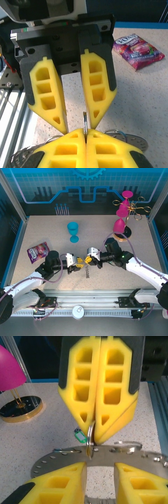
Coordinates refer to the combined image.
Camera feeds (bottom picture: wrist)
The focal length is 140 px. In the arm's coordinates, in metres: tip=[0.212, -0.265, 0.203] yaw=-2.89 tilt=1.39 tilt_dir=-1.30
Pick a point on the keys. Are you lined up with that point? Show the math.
Keys: at (80, 436)
Going straight down, the gripper lands at: (100, 469)
Offset right in the image ~ -0.077 m
Offset up in the image ~ 0.226 m
Image right, in the arm's axes = (cos(yaw), sin(yaw)) = (cos(-2.89), sin(-2.89)) = (-0.969, -0.249)
Image up, in the arm's axes = (-sin(yaw), cos(yaw)) = (0.249, -0.969)
Move = offset right * image right + offset up * image up = -0.077 * (-0.969, -0.249) + 0.226 * (0.249, -0.969) = (0.131, -0.200) m
Target = tip + move = (0.212, -0.265) + (0.131, -0.200) = (0.343, -0.465) m
Distance to move = sqrt(0.131**2 + (-0.200)**2) = 0.239 m
Lined up (within 0.02 m)? 0.239 >= 0.02, so no
